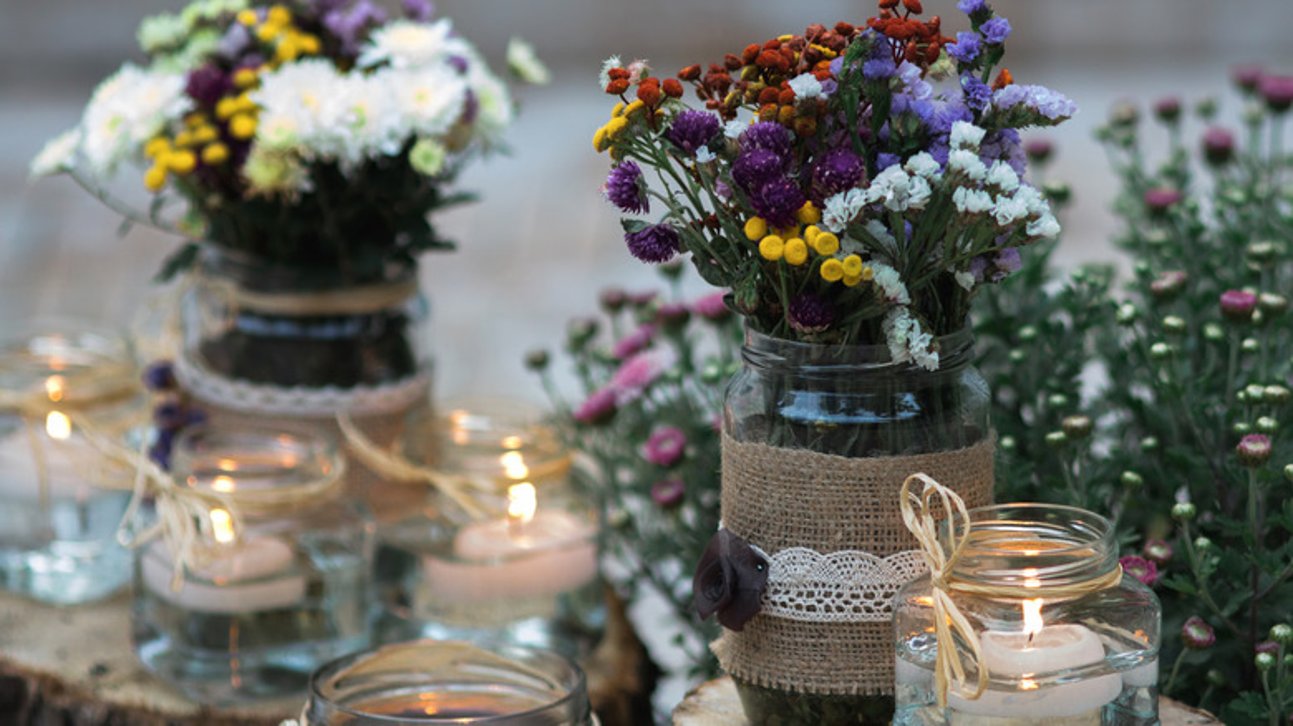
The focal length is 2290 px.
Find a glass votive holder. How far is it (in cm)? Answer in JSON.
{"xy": [257, 571], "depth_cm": 99.3}
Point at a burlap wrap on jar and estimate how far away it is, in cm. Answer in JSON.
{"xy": [829, 526], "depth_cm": 82.1}
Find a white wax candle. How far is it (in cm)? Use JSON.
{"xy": [1036, 667], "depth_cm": 75.4}
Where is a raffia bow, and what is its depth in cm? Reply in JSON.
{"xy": [962, 585], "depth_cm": 77.0}
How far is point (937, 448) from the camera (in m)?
0.819
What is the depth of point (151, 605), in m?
1.016
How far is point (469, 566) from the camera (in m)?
1.050
